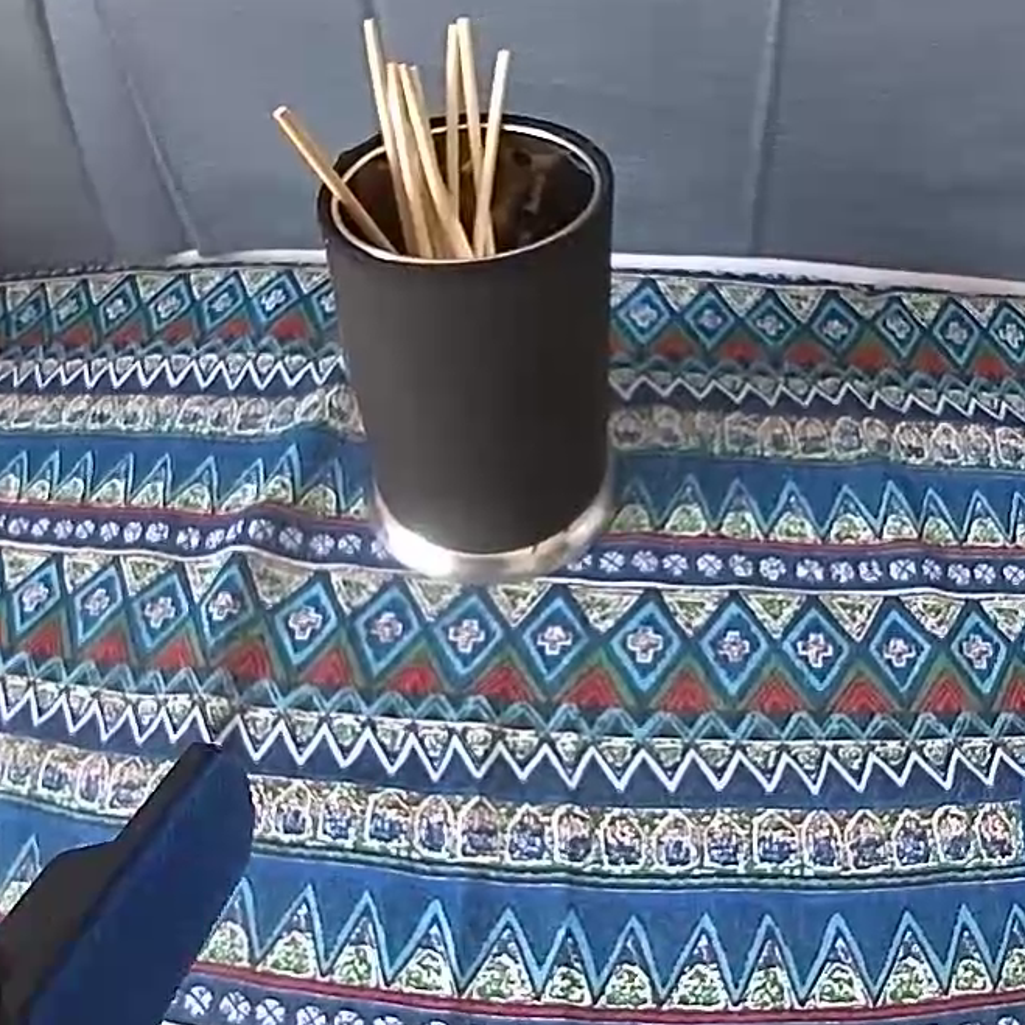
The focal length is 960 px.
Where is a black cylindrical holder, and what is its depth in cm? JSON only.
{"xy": [475, 364], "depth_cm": 33.1}
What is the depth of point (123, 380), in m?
0.49
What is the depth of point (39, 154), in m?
0.49
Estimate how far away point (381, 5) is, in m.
0.43
